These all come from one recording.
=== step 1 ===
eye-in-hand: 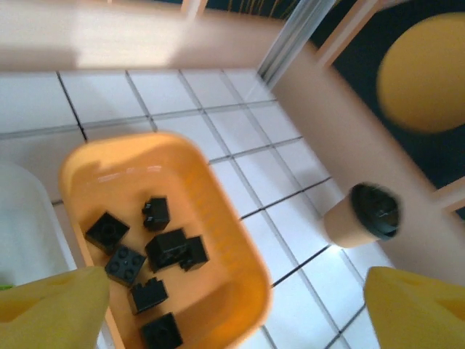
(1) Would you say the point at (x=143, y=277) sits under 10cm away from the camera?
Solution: No
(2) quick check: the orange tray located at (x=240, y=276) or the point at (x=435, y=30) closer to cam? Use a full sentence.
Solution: From the camera's viewpoint, the closer of the orange tray located at (x=240, y=276) and the point at (x=435, y=30) is the orange tray located at (x=240, y=276).
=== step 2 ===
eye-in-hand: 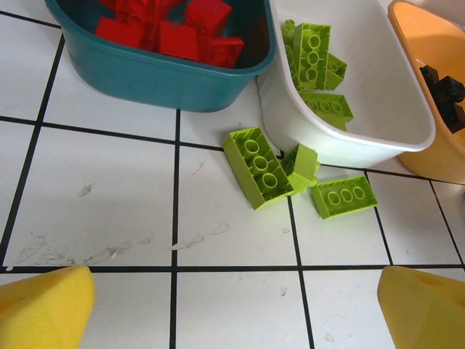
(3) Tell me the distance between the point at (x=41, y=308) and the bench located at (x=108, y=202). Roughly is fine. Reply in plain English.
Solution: Straight-line distance, the point at (x=41, y=308) to the bench located at (x=108, y=202): 13cm.
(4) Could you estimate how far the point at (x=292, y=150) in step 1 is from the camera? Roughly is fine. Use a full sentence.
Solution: The camera sees the point at (x=292, y=150) in step 1 at a depth of 56cm.
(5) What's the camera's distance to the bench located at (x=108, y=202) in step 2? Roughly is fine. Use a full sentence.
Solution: The depth of the bench located at (x=108, y=202) in step 2 is 20cm.
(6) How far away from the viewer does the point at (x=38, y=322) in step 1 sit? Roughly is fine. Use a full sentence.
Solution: The scene depth at the point at (x=38, y=322) in step 1 is 6cm.
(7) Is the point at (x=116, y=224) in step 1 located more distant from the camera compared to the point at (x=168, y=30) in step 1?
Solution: No
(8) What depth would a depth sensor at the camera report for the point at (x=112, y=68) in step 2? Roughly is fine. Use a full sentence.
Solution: Measured from the camera, the point at (x=112, y=68) in step 2 is 19cm away.
